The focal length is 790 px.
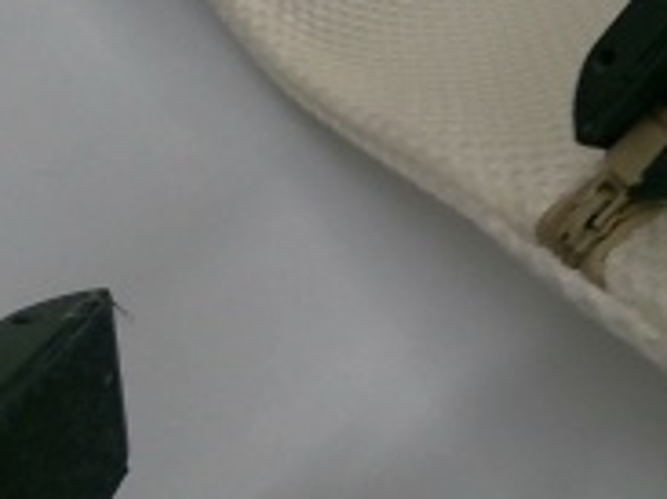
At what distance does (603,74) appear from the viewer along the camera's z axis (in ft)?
0.378

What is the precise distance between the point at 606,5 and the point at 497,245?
7.6 centimetres

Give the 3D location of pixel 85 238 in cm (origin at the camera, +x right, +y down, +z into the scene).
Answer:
(-5.2, -0.2, 16.9)

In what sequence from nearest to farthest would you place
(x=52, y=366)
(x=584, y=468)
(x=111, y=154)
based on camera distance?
1. (x=52, y=366)
2. (x=584, y=468)
3. (x=111, y=154)

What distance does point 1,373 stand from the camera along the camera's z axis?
0.074 meters

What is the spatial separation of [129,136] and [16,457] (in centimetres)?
12.2

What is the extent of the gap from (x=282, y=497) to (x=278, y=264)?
1.89 inches

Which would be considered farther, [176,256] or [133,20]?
[133,20]

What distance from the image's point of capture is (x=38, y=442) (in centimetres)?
7.6

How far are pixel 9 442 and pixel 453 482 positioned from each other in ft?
0.282

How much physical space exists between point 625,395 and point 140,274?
0.098m

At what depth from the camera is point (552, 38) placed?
0.188 meters

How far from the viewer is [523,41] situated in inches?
7.41

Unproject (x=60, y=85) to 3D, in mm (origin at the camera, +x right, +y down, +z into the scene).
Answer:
(-65, -39, 194)

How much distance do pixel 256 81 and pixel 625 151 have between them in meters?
0.100

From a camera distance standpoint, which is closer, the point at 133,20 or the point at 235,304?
the point at 235,304

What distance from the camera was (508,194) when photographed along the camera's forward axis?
6.30 inches

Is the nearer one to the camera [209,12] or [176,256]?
[176,256]

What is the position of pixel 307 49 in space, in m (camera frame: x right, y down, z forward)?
(-0.006, -0.046, 0.184)

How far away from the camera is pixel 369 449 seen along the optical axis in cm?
14.0

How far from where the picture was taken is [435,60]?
186 millimetres

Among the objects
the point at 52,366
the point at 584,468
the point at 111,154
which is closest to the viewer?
the point at 52,366

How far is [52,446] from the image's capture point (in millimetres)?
78
